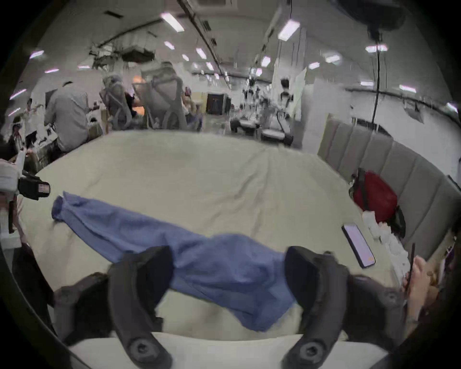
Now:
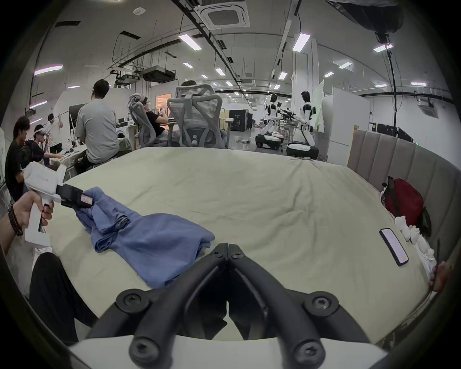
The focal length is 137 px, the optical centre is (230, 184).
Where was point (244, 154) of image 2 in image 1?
[205, 138]
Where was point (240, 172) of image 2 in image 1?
[196, 156]
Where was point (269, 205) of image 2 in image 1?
[213, 191]
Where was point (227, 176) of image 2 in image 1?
[181, 160]
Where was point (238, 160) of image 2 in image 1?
[199, 144]
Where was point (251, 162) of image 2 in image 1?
[212, 146]
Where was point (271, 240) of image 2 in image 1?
[204, 229]
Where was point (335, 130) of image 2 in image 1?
[311, 120]
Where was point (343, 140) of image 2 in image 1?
[319, 130]
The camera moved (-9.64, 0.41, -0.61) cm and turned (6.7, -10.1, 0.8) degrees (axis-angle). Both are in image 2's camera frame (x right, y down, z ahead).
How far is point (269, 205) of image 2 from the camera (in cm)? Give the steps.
Same point in image 1: (213, 191)
Lens distortion: small
Corrected for the turn = (213, 191) rotated by (-6.7, 10.1, -0.8) degrees = (237, 207)
Disparity in x = 237 - 269 = -32 px
Pixels from centre = 237 - 230 = 7 px
Depth = (focal length * move right - pixels from centre * move ahead) / disparity = (137 * (-9.64) - 7 * (-0.61)) / (-32) = (-1320.68 - (-4.27)) / (-32) = -1316.41 / (-32) = 41.1 cm
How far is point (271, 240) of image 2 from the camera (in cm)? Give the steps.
Same point in image 1: (204, 229)
Lens distortion: too large to triangulate
Depth by eye: about 28.0 cm
